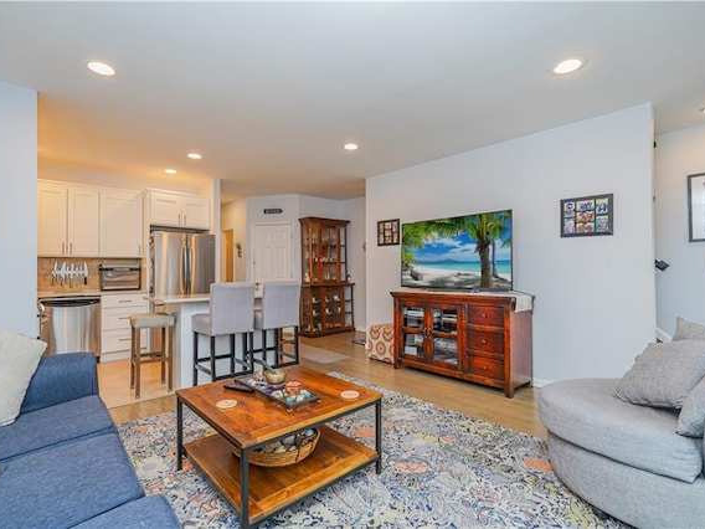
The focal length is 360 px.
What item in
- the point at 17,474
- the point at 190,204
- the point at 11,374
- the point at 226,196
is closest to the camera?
the point at 17,474

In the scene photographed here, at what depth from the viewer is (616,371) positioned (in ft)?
10.5

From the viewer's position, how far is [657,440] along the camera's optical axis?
1541mm

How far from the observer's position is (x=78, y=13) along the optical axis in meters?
1.80

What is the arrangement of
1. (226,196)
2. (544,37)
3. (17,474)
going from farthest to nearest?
1. (226,196)
2. (544,37)
3. (17,474)

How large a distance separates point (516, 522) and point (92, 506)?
5.67 ft

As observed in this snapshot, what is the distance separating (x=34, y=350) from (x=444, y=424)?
8.67ft

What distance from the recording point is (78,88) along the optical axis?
258cm

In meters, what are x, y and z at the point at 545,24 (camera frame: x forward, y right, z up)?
(1.97, 1.04, 1.29)

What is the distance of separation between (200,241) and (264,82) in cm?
331

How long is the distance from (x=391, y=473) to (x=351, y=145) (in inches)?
122

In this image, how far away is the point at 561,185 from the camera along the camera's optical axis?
350cm

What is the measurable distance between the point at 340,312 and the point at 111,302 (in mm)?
3664

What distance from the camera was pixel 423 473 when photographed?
208 centimetres

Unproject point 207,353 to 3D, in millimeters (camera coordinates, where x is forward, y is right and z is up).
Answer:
(3739, -1510, -925)

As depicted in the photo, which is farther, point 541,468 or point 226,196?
point 226,196

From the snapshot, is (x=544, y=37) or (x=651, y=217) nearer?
(x=544, y=37)

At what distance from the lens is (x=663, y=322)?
362 centimetres

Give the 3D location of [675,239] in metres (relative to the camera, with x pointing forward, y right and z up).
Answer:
(3.54, 3.09, 0.24)

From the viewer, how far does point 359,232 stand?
22.7ft

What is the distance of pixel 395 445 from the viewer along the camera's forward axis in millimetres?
2395

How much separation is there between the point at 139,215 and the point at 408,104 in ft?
13.6
